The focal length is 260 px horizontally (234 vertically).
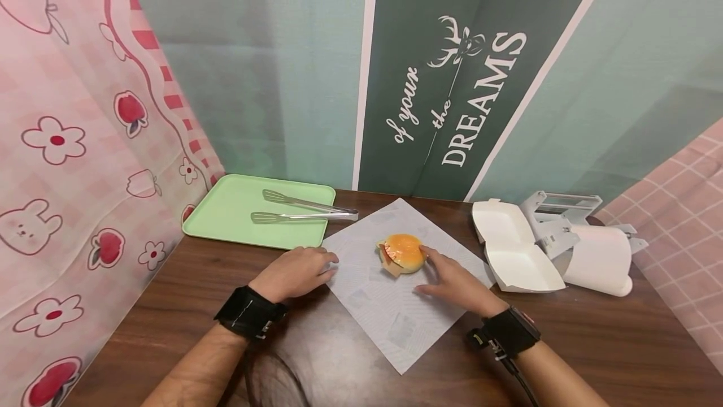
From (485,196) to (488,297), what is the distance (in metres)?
0.36

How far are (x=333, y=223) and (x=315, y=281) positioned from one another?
0.20m

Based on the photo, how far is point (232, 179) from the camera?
669mm

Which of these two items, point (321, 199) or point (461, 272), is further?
point (321, 199)

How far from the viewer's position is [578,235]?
48.2 cm

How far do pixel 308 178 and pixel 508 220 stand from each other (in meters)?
0.51

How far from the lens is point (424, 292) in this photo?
0.46m

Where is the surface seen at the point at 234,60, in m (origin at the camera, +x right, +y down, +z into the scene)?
(-0.211, -0.276, 0.452)

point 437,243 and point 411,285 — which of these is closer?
point 411,285

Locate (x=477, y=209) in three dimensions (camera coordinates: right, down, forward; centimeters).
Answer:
(29.2, 1.6, 62.3)

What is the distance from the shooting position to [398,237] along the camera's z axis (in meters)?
0.55

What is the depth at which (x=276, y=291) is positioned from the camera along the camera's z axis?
0.36 meters

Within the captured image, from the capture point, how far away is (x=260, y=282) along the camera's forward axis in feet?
1.21

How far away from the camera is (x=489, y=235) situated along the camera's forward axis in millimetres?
582

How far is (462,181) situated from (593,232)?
0.27 meters

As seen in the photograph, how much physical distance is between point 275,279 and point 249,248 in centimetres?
21.2

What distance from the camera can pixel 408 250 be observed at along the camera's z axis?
518 mm

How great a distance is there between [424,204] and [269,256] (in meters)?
0.41

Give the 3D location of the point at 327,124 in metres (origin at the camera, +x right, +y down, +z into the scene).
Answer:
(-0.059, -0.188, 0.554)

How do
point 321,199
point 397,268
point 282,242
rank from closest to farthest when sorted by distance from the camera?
1. point 397,268
2. point 282,242
3. point 321,199

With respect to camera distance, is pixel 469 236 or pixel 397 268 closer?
pixel 397 268

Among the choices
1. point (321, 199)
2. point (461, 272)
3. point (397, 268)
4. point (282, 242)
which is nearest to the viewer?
point (461, 272)

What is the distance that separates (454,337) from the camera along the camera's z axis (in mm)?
447
